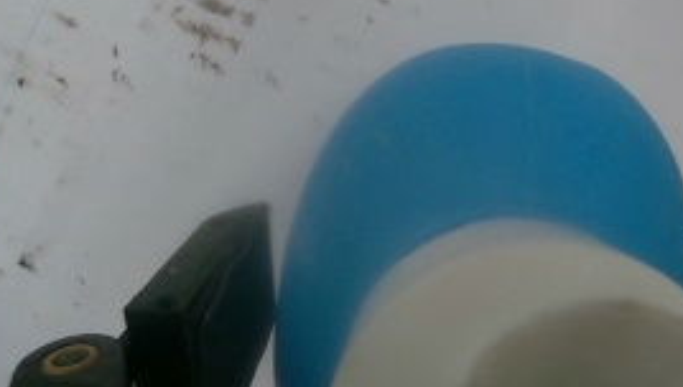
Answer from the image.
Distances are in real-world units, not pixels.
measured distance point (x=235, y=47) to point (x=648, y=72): 6.5 inches.
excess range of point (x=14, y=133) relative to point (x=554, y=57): 1.5 inches.
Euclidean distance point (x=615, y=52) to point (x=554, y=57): 1.1 inches.
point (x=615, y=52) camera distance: 8.3 inches.
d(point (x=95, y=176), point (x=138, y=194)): 0.8 inches.
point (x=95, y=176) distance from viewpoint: 9.4 inches.
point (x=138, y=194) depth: 9.3 inches.
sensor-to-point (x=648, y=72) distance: 8.3 inches.
